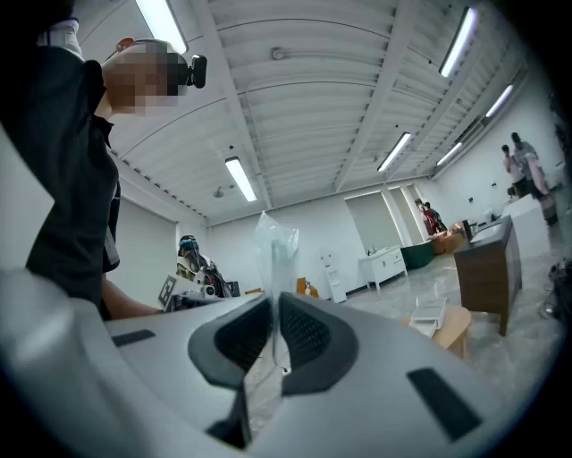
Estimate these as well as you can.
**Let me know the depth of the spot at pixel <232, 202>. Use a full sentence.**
The estimated depth of the spot at pixel <232, 202> from the camera is 3.223 m.

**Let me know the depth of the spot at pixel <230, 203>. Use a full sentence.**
The estimated depth of the spot at pixel <230, 203> from the camera is 3.240 m.

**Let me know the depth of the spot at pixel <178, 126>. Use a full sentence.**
The estimated depth of the spot at pixel <178, 126> from the camera is 1.199 m.

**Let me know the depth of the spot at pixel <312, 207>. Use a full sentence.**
The estimated depth of the spot at pixel <312, 207> from the camera is 3.692 m.

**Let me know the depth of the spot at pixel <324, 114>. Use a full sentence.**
The estimated depth of the spot at pixel <324, 114> from the camera is 1.537 m.

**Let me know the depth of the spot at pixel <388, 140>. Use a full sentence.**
The estimated depth of the spot at pixel <388, 140> from the camera is 2.131 m.

